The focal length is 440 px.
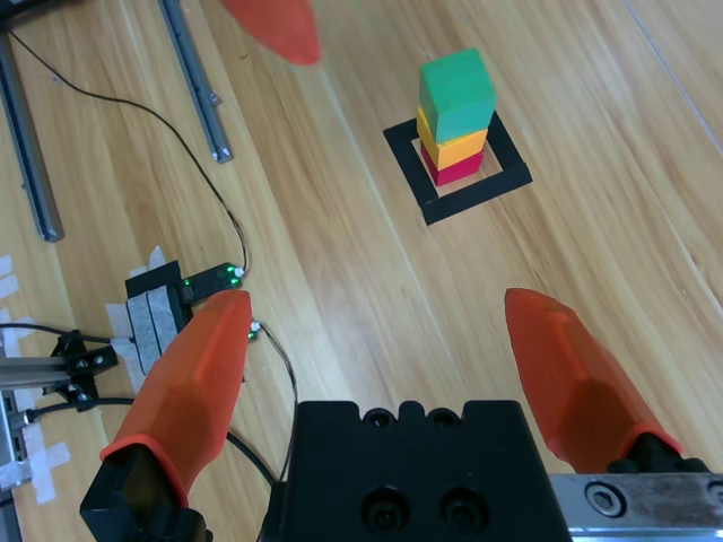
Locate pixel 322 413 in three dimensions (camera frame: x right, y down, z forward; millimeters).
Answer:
(-7, 25, 82)

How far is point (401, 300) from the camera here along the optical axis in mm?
390

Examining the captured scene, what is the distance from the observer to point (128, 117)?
0.451 m

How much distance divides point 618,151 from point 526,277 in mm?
140

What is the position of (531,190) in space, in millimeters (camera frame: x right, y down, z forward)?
(151, -80, 392)

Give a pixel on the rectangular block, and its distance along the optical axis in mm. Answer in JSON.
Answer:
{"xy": [456, 172], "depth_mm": 381}

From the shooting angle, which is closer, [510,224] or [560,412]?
[560,412]

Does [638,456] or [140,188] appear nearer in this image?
[638,456]

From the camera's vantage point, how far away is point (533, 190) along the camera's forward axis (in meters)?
0.392

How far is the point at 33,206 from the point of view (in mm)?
429

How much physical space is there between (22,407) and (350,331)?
31.7cm

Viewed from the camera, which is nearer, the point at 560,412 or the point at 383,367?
the point at 560,412

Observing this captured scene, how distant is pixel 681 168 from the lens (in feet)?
1.245

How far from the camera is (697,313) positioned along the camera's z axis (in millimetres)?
360

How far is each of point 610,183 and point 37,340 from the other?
55.0 cm

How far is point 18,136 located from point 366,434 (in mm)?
533

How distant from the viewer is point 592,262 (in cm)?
37.6

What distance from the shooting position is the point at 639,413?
9.1cm
